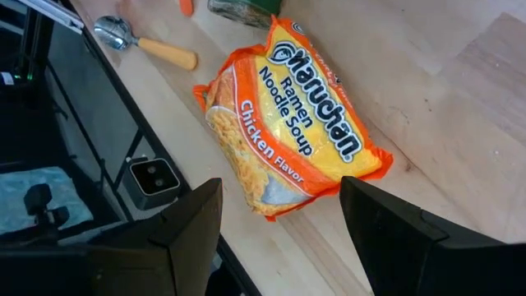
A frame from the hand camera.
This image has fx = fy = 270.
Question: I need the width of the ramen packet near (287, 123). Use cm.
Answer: 9.8 centimetres

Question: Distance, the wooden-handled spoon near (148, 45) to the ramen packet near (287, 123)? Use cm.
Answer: 22.5 centimetres

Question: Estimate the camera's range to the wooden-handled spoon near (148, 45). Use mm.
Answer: 313 millimetres

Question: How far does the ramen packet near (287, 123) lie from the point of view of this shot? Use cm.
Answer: 18.2 centimetres

